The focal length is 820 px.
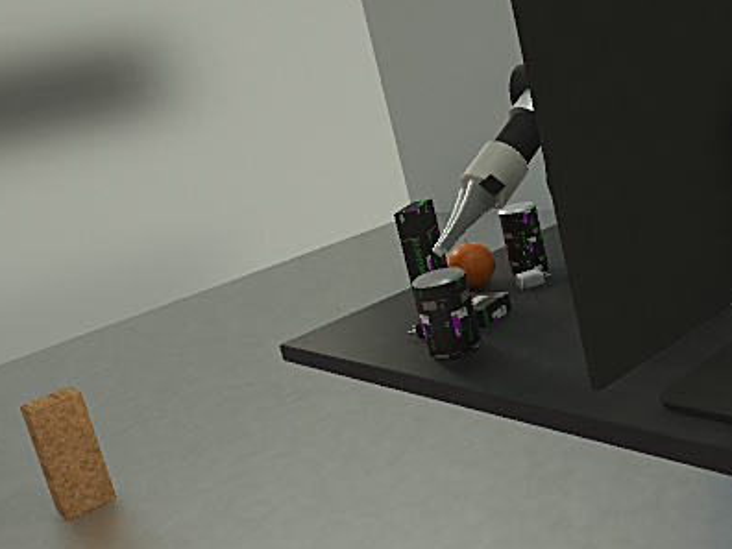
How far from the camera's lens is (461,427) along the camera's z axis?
2559 millimetres

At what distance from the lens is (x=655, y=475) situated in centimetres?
197.7

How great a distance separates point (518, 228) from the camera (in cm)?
136.7

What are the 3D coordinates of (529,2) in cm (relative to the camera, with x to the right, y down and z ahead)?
(11.8, -19.7, 57.6)

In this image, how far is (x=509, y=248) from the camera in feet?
4.57

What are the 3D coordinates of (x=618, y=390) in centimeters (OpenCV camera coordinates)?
(27.3, 12.8, 87.1)

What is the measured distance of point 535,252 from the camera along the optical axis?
4.518ft

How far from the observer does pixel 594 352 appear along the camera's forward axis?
0.63m

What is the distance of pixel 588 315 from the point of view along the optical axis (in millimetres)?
626

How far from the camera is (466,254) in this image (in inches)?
54.63

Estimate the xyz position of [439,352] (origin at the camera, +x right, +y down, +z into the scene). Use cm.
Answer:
(9.9, 10.4, 110.9)

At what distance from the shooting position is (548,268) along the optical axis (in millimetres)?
1400
